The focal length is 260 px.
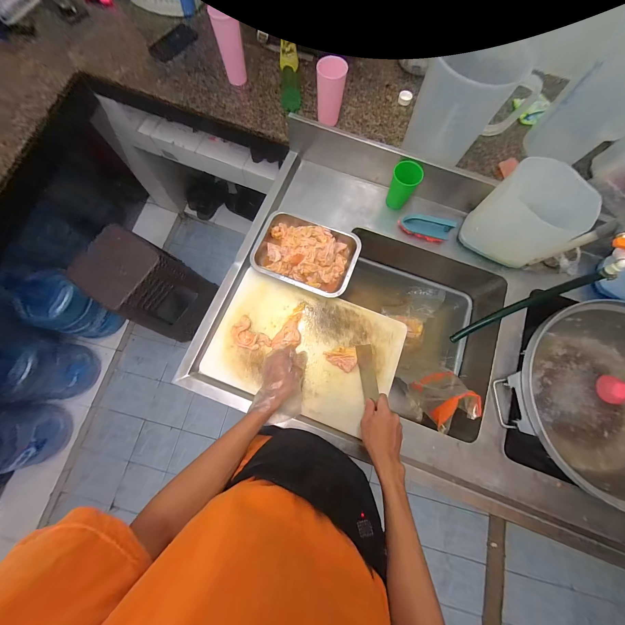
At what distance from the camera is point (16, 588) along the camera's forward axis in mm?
195

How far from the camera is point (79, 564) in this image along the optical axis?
0.23 m

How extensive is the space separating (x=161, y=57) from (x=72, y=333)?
117.8cm

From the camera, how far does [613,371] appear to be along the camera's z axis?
2.341ft

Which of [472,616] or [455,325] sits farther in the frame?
[472,616]

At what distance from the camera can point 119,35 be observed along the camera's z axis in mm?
859

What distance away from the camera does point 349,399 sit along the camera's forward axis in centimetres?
62.3

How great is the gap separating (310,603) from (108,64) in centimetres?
139.1

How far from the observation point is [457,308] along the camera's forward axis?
860 millimetres

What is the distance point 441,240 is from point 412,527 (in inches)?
25.65

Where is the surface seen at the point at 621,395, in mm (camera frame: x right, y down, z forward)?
(738, 198, 630)

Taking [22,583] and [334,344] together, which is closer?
[22,583]

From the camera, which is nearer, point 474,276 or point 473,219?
point 473,219

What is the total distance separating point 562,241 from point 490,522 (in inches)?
55.93

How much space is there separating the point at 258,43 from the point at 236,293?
86.0 cm

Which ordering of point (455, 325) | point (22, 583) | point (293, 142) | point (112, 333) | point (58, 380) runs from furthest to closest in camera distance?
point (112, 333) > point (58, 380) > point (455, 325) > point (293, 142) > point (22, 583)

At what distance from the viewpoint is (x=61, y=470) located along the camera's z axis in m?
1.25

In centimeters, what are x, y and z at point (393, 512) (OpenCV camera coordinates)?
(13.0, 32.2, 42.5)

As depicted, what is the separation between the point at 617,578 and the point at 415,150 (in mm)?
1923

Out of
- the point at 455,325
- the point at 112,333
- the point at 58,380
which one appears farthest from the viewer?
the point at 112,333

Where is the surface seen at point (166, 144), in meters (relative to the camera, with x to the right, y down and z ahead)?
(-0.574, -0.662, 1.036)

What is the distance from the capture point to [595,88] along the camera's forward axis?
598 mm

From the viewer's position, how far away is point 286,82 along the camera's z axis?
0.76m
